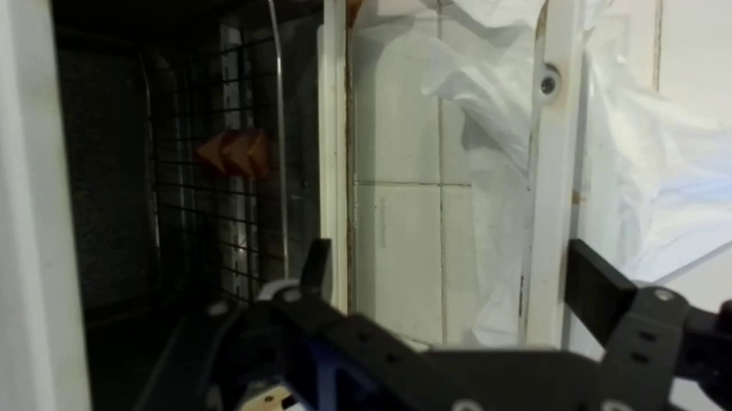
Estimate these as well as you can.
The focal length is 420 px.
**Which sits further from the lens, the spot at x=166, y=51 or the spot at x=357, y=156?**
spot at x=166, y=51

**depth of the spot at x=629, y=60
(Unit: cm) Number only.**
20.3

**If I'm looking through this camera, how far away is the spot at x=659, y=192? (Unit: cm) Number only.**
18.3

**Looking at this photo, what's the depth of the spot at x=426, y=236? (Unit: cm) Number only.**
28.4

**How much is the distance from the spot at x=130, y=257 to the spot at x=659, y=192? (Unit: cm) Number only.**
43.9

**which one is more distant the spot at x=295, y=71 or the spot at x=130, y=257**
spot at x=130, y=257

